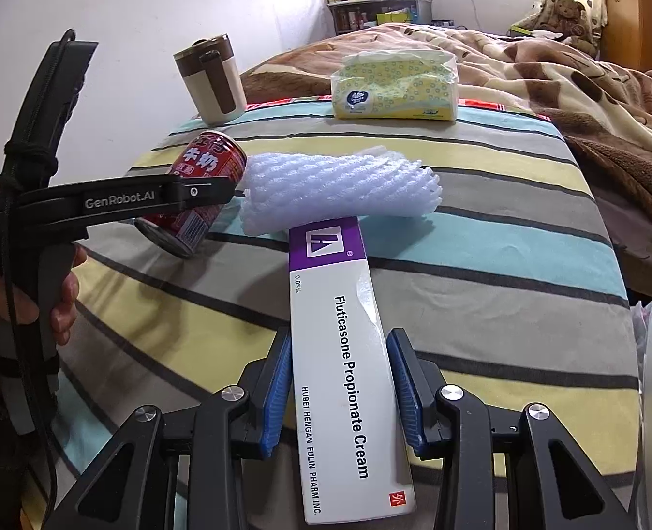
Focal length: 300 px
Measured from the camera, the closer of pixel (565,353) and pixel (403,258) is pixel (565,353).
From the viewpoint of this photo, pixel (382,416) is 9 centimetres away.
Pixel (175,343) appears at a camera distance of 16 centimetres.
Between pixel (504,474) and pixel (536,379), the more distant from the lens is pixel (536,379).
The straight-line distance between pixel (403,258) and pixel (175,343) is 14 centimetres.
Relative to the camera, pixel (429,484) sits at a depth of 9 centimetres.
Straight-line distance, pixel (504,474) to pixel (429,484): 3 centimetres.
